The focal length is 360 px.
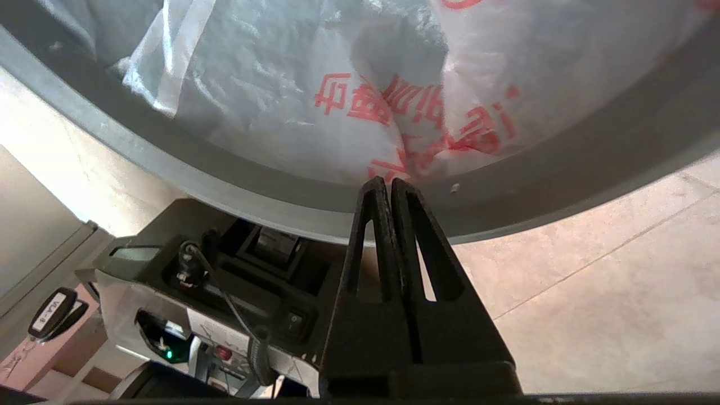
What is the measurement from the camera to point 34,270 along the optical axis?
3.334ft

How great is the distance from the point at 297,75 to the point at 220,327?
1.191 feet

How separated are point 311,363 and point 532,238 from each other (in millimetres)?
338

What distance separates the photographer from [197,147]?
15.7 cm

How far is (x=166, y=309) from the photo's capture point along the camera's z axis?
457mm

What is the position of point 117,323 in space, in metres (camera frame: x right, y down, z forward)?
(-0.401, 0.199, 0.593)

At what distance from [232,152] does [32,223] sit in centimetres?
119.0

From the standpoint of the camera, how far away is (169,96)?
152mm

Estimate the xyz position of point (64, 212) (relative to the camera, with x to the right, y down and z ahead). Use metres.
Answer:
(-0.857, 0.032, 1.044)

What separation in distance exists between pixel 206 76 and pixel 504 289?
581 mm

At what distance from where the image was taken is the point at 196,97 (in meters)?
0.15

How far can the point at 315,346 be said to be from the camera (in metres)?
0.43

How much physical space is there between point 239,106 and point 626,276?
1.818 feet

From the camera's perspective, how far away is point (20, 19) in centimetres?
13.3

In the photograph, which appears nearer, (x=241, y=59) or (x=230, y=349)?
(x=241, y=59)

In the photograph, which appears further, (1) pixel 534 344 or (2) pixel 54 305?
(1) pixel 534 344

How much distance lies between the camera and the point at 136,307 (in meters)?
0.50

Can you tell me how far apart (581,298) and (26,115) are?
110.1cm

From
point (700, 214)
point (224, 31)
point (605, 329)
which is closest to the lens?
point (224, 31)

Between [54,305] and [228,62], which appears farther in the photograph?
[54,305]

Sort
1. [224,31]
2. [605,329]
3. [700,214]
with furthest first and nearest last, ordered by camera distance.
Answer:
[605,329], [700,214], [224,31]

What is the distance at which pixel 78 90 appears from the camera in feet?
0.45

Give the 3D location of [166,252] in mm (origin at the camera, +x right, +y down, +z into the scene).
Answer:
(-246, 64, 457)
